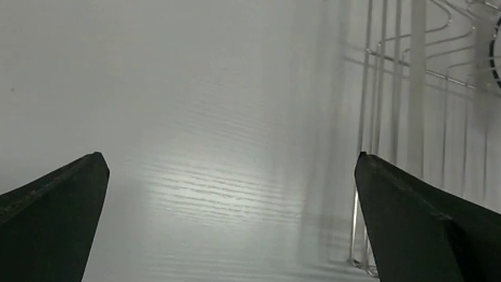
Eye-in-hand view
To be level with the dish rack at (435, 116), the gripper must still advance 8 inches.
The horizontal offset in the image from the tool tip to the dish rack is 8 inches right.
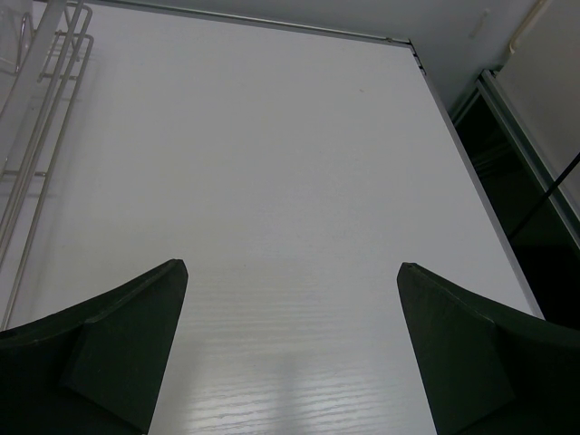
To be level with the dish rack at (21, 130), the gripper must still advance 7 inches.
The horizontal offset in the image from the tool tip to the dish rack is 9 inches left.
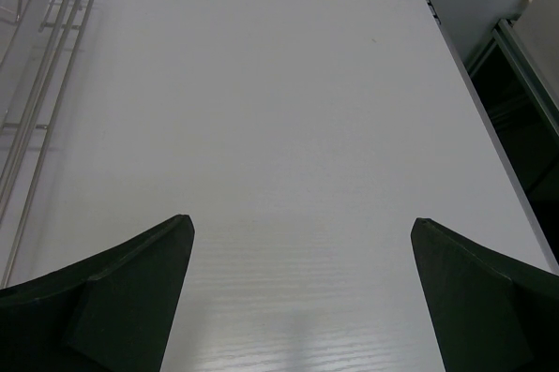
To be level with the dish rack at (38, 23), the gripper must still advance 9 inches.
The horizontal offset in the image from the tool tip to the dish rack is 9 inches left.
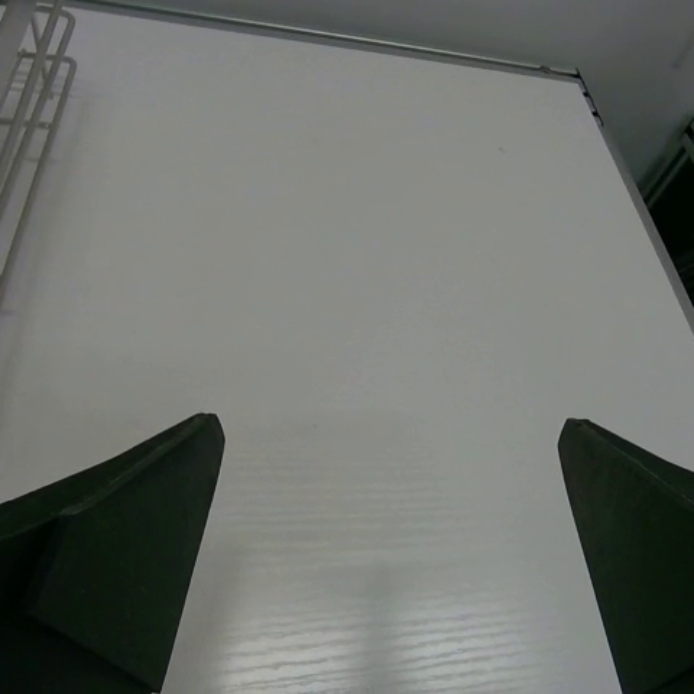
To be level with the dish rack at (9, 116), the gripper must still advance 10 inches.
The horizontal offset in the image from the tool tip to the dish rack is 9 inches left.
